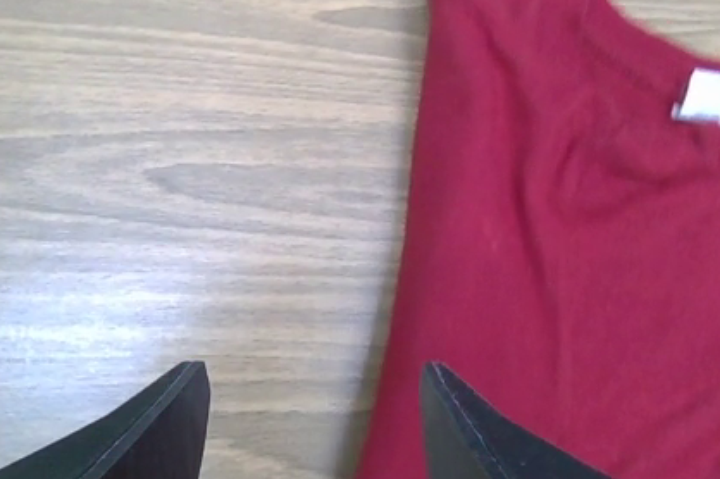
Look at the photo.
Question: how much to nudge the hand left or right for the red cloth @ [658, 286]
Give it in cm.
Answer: Maybe 13.9 centimeters to the right.

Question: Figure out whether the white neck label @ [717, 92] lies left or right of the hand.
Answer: It's right for the white neck label @ [717, 92].

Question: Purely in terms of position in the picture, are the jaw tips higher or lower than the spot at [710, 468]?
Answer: The jaw tips are higher in the picture.

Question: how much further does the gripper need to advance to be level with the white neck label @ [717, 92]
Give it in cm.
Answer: The white neck label @ [717, 92] is 16.5 centimeters ahead.

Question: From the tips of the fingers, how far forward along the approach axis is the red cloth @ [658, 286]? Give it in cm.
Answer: Close to 10.0 centimeters.

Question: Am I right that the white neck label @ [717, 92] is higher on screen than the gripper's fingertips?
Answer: Yes.

